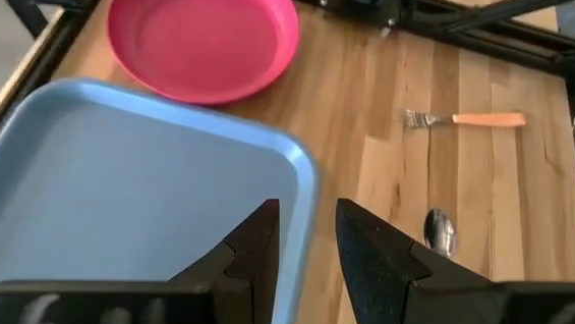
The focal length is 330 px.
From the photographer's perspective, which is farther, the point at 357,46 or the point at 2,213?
the point at 357,46

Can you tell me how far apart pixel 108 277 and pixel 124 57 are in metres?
0.258

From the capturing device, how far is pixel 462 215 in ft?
1.405

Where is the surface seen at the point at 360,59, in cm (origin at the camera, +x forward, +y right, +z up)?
(49.8, 11.0, 15.5)

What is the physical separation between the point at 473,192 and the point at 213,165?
1.128 ft

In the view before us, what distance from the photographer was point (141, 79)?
1.282ft

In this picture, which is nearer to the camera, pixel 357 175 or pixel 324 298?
pixel 324 298

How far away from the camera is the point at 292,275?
0.351 m

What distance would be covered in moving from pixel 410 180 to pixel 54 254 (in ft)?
1.378

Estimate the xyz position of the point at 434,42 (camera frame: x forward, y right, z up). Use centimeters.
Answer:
(53.6, 23.8, 19.5)

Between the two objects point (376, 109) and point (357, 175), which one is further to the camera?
point (376, 109)

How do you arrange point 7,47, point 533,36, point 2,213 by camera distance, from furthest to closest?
1. point 7,47
2. point 533,36
3. point 2,213

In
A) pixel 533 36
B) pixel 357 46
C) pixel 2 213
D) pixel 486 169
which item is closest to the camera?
pixel 2 213

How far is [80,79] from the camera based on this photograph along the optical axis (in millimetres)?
386

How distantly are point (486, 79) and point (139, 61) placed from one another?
1.698ft

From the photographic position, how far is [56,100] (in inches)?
15.03

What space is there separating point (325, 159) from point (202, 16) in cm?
27.7

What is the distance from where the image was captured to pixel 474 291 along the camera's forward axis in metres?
0.044

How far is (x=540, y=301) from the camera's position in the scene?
3.6cm

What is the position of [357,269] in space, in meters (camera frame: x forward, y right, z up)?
(0.086, 0.018, -0.028)

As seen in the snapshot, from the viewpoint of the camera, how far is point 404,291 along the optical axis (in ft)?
0.203

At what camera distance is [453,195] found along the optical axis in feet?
1.434

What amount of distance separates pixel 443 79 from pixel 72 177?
0.523 m
